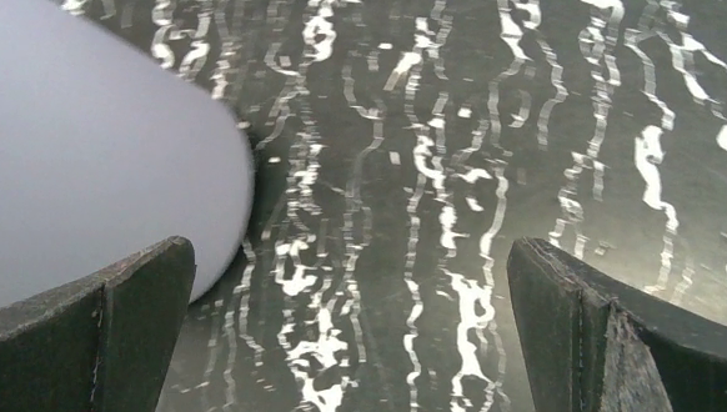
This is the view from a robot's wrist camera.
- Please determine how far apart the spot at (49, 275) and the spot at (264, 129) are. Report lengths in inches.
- 8.4 in
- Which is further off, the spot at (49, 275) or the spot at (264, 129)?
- the spot at (264, 129)
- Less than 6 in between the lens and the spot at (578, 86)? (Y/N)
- N
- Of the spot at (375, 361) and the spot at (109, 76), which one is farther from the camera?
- the spot at (375, 361)
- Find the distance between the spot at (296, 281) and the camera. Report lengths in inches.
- 15.7 in
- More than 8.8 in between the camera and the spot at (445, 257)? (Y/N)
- Y
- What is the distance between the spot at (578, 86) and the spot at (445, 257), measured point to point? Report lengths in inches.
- 5.7 in
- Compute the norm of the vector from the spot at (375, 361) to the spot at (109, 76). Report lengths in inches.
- 9.3 in
